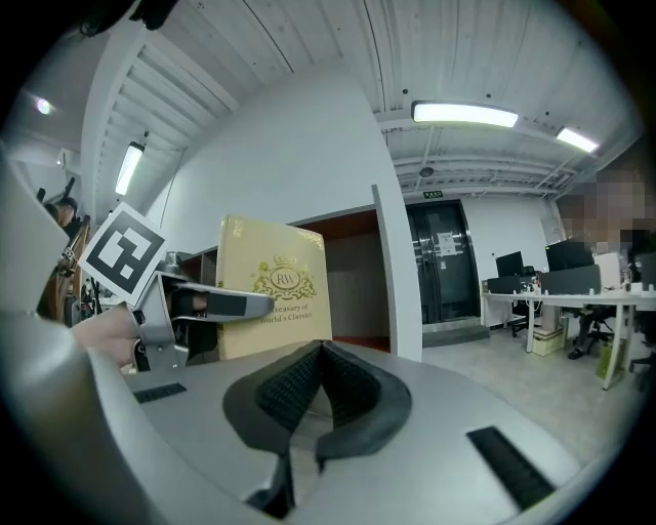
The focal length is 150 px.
Query: Give the depth of the surface at (334, 280) relative to the camera.
(a) 0.22 meters (b) 0.41 meters (c) 1.43 meters (d) 0.77 meters
Result: b
Query: Quick one: depth of the surface at (463, 264)?
(a) 2.45 meters (b) 4.21 meters
Result: a
Query: Measure the straight-line distance from the surface at (415, 206) to the surface at (233, 233).
(a) 3.53 meters (b) 8.68 meters (c) 5.53 meters
Result: a
Query: Check: the surface at (415, 206) nearer than 5 meters to camera?
(a) No (b) Yes
Result: b
Query: how far between the surface at (255, 273) and the surface at (406, 364)
(a) 0.50 meters (b) 0.30 meters (c) 0.84 meters (d) 0.18 meters
Result: d
